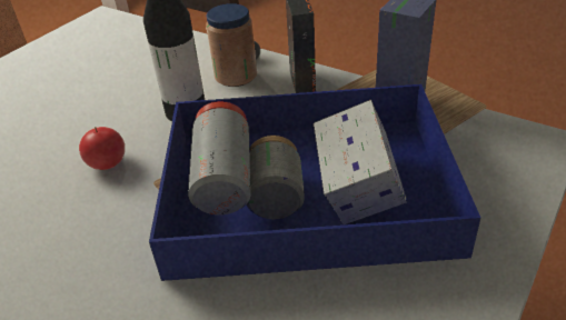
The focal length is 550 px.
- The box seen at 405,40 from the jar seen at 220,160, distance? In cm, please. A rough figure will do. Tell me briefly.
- I get 37 cm.
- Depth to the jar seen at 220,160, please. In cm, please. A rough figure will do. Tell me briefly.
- Roughly 69 cm from the viewpoint.
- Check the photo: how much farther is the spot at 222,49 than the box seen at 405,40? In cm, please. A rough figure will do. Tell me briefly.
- 14 cm behind.
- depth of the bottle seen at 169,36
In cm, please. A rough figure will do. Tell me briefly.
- It's roughly 87 cm from the lens.
